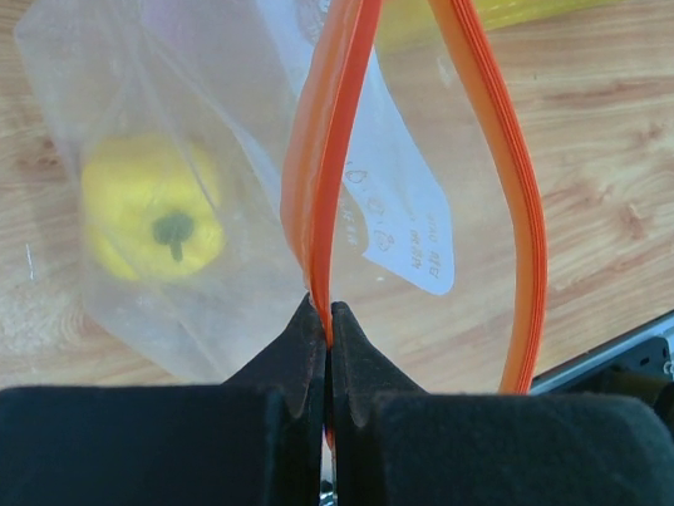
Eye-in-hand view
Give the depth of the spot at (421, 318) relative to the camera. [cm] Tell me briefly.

That's 41.5 cm.

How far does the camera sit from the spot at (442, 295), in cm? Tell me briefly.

Looks like 42.4 cm.

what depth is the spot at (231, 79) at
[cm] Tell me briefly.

It's 34.3 cm away.

